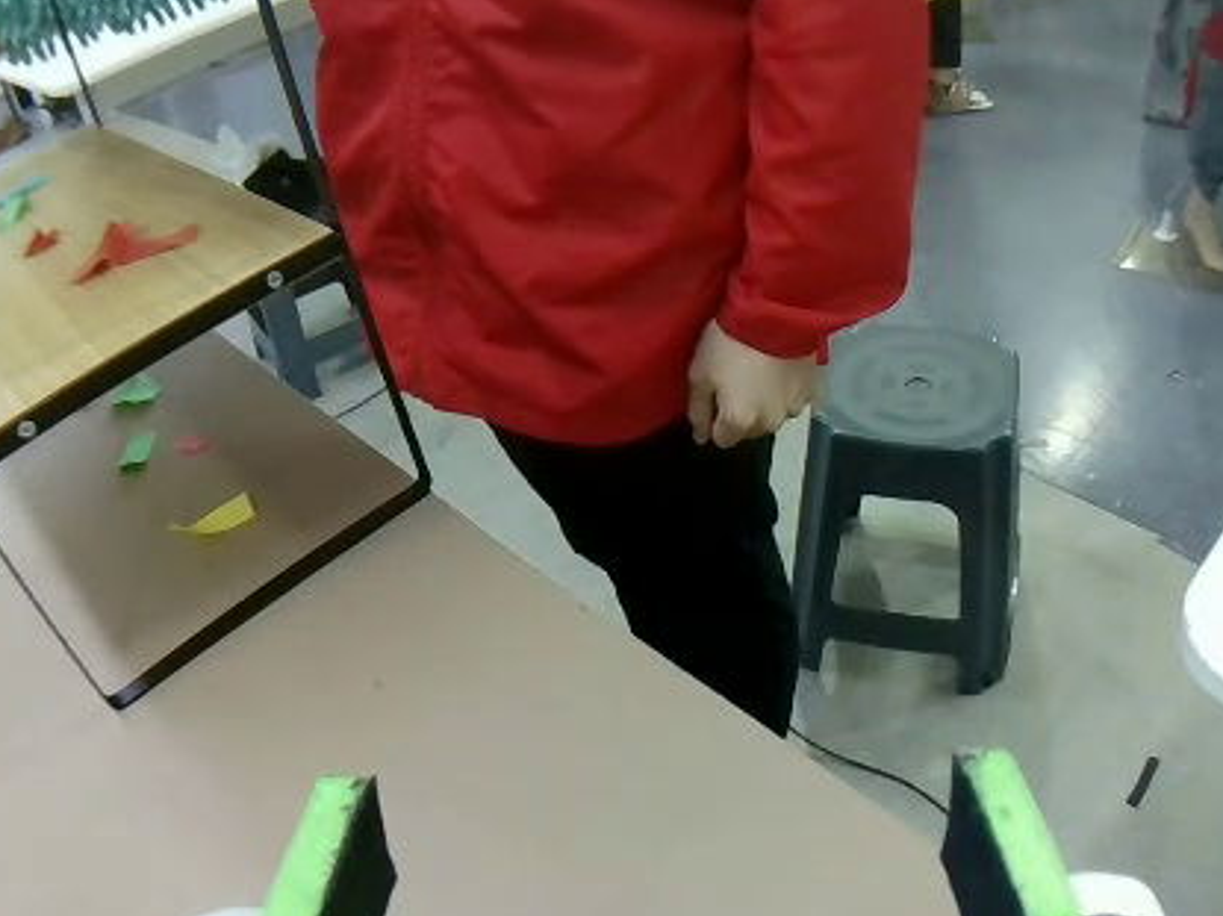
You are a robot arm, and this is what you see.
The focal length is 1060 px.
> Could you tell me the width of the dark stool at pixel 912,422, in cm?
My estimate is 28 cm.
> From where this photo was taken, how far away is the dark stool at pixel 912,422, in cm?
It's about 127 cm away.
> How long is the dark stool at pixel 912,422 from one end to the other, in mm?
Roughly 437 mm.
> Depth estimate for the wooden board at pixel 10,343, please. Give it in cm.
45 cm or so.
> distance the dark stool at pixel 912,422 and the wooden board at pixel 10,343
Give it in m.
It comes to 1.05 m.
